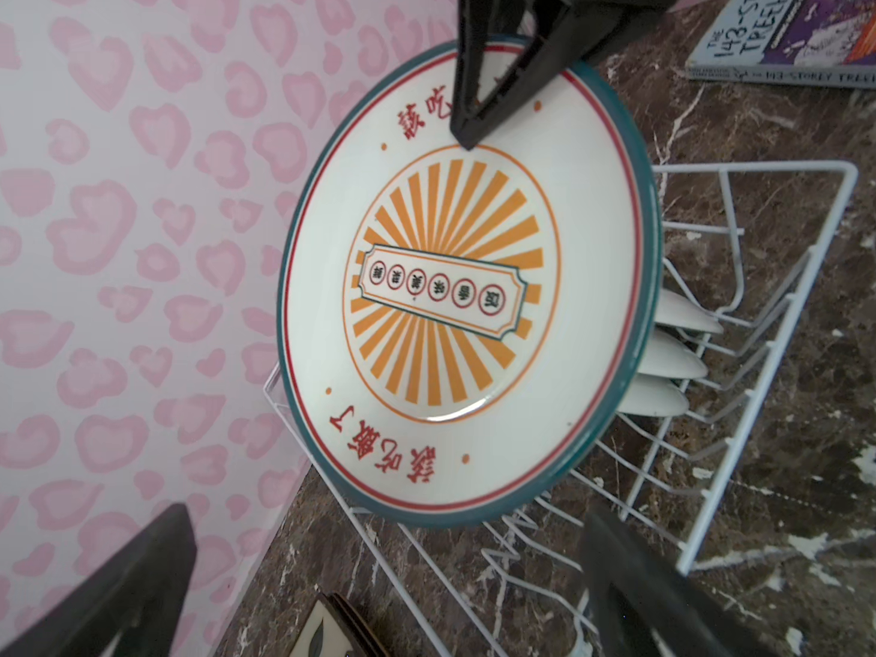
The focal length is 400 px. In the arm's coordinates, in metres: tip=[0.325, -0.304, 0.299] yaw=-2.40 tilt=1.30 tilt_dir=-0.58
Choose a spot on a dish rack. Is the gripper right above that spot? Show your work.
Dish rack: at (668, 463)
Where the gripper would land: (692, 625)
Gap right in the image ≈ 0.026 m (measured in the arm's xy plane; from this camera angle, the point appears left of the landing spot)
Gap up in the image ≈ 0.087 m
Image right, in the arm's axes = (cos(yaw), sin(yaw)) = (cos(-2.40), sin(-2.40)) = (-0.737, -0.675)
Image up, in the arm's axes = (-sin(yaw), cos(yaw)) = (0.675, -0.737)
Move = gap right × image right + gap up × image up = 0.026 × (-0.737, -0.675) + 0.087 × (0.675, -0.737) = (0.040, -0.082) m
Goal = tip + move = (0.325, -0.304) + (0.040, -0.082) = (0.365, -0.386) m
Length of the move = √(0.040² + (-0.082)²) = 0.091 m
Lined up (within 0.02 m)? 0.091 ≥ 0.02, so no
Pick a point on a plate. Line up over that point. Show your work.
Plate: at (471, 270)
Where the gripper would land: (692, 625)
Gap right in the image ≈ 0.017 m (measured in the arm's xy plane; from this camera angle, the point appears left of the landing spot)
Gap up in the image ≈ 0.103 m
Image right, in the arm's axes = (cos(yaw), sin(yaw)) = (cos(-2.40), sin(-2.40)) = (-0.737, -0.675)
Image up, in the arm's axes = (-sin(yaw), cos(yaw)) = (0.675, -0.737)
Move = gap right × image right + gap up × image up = 0.017 × (-0.737, -0.675) + 0.103 × (0.675, -0.737) = (0.057, -0.087) m
Goal = tip + move = (0.325, -0.304) + (0.057, -0.087) = (0.382, -0.391) m
Length of the move = √(0.057² + (-0.087)²) = 0.104 m
Lined up to begin with (within 0.02 m)? 0.104 ≥ 0.02, so no
